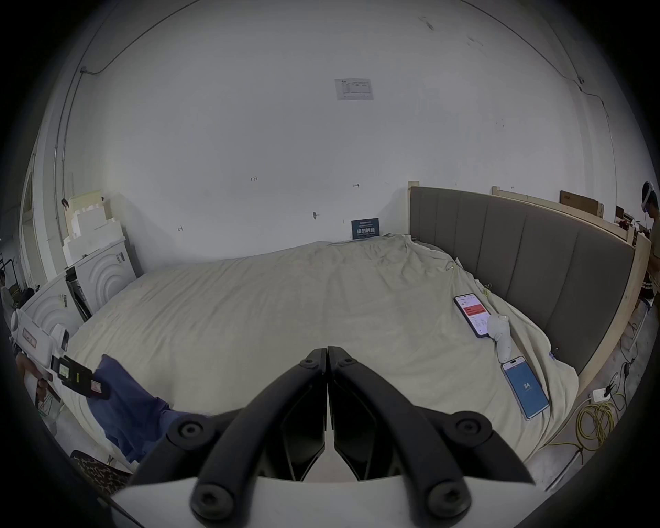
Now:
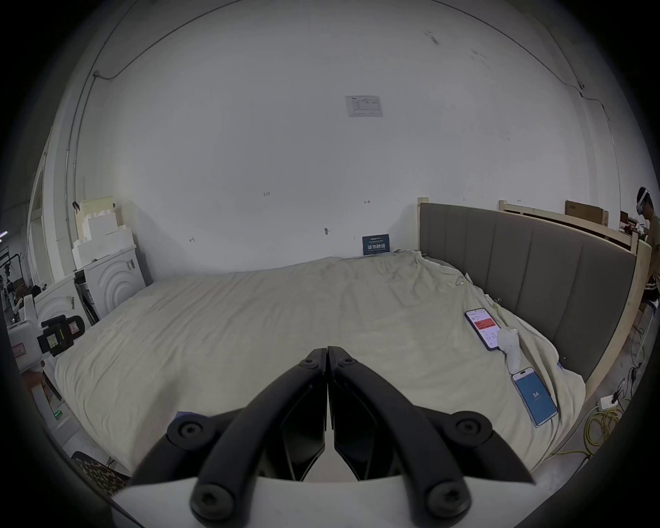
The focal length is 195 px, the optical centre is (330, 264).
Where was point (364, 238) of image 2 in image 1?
[353, 222]
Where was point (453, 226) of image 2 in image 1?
[443, 210]
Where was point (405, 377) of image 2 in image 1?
[390, 364]
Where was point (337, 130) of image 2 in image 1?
[325, 113]
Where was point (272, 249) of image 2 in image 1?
[260, 235]
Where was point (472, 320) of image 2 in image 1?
[461, 306]
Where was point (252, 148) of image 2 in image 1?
[239, 133]
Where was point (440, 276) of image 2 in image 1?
[429, 261]
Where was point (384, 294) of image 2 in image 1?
[372, 278]
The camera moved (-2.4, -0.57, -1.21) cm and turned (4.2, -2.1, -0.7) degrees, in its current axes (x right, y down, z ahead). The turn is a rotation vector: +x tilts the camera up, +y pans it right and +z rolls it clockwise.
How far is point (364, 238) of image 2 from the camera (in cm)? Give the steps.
Match in image 1: (353, 222)
Lens distortion: small
Without the rotation = (353, 222) rotated by (-4.2, 2.1, 0.7) degrees = (360, 237)
Disparity in x = 360 - 364 = -4 px, too small to triangulate
Estimated depth ≈ 122.6 cm
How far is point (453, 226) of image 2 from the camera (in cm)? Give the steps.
Match in image 1: (443, 210)
Lens distortion: too large to triangulate
Estimated depth ≈ 73.2 cm
